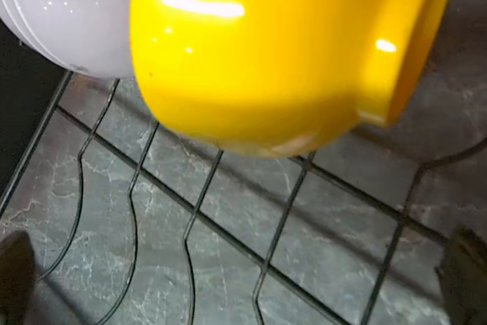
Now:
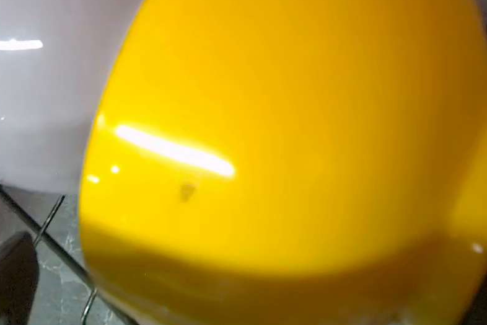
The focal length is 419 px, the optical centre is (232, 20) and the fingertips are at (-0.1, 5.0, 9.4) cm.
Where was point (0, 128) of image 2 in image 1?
[70, 18]
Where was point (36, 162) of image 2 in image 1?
[98, 42]
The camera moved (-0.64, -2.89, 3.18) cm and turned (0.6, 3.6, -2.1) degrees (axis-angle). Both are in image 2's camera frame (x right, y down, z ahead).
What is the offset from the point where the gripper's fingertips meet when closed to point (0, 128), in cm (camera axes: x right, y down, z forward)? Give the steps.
In image 1: (70, 18)
Lens distortion: small
With the camera's turn undone = (70, 18) rotated by (-0.6, -3.6, 2.1) degrees = (39, 16)
Shift in y = 16 - 128 = -112 px
Pixels from centre = 16 - 20 = -4 px
Depth = (focal length * move down - pixels from centre * move ahead) / shift = (419 * (-2.89) - (-4) * 3.18) / (-112) = (-1210.91 - (-12.72)) / (-112) = -1198.19 / (-112) = 10.7 cm
Right of the camera ≈ -5.9 cm
Down from the camera ≈ 2.6 cm
From the fingertips = (right, down, depth) - fingertips = (-5.9, 2.6, 10.7) - (-0.1, 5.0, 9.4) = (-5.8, -2.4, 1.3) cm
Between the fingers? no
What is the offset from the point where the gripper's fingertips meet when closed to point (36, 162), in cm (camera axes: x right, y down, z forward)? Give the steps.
In image 1: (98, 42)
Lens distortion: small
With the camera's turn undone = (98, 42) rotated by (-0.6, -3.6, 2.1) degrees = (67, 41)
Shift in y = 41 - 162 = -121 px
Pixels from centre = 41 - 20 = 21 px
Depth = (focal length * move down - pixels from centre * move ahead) / shift = (419 * (-2.89) - 21 * 3.18) / (-121) = (-1210.91 - 66.78) / (-121) = -1277.69 / (-121) = 10.6 cm
Right of the camera ≈ -5.0 cm
Down from the camera ≈ 3.4 cm
From the fingertips = (right, down, depth) - fingertips = (-5.0, 3.4, 10.6) - (-0.1, 5.0, 9.4) = (-4.9, -1.6, 1.2) cm
Between the fingers? no
